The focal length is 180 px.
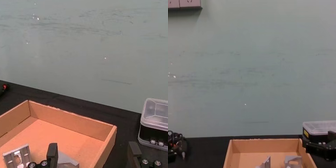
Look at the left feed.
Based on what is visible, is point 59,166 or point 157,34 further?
point 157,34

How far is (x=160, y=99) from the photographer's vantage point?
0.651 meters

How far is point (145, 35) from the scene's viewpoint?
593 mm

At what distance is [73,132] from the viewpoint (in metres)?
0.338

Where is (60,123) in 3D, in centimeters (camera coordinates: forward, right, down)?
(35.1, -4.7, 8.0)

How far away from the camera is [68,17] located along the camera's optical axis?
0.701 meters

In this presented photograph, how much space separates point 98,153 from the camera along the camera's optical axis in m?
0.234

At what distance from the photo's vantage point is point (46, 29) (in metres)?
0.772

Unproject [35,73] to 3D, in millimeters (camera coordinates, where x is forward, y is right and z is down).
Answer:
(903, -251, -55)

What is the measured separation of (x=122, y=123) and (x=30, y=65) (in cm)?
66.1

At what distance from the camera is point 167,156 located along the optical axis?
28.4cm

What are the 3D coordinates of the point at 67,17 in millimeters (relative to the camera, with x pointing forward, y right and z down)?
(702, -68, -269)

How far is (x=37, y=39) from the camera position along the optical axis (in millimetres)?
815

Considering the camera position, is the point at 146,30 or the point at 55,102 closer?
the point at 55,102

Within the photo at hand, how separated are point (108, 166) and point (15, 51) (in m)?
0.815

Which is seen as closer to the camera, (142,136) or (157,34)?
(142,136)

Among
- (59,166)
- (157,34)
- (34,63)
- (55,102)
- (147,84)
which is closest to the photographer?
(59,166)

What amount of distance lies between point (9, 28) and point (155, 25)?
2.234 feet

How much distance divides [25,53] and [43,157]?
701 millimetres

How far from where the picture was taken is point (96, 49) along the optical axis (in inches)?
27.31

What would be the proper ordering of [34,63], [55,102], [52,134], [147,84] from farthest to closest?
[34,63], [147,84], [55,102], [52,134]

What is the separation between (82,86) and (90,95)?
5.2 cm

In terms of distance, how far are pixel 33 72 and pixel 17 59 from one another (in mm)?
125
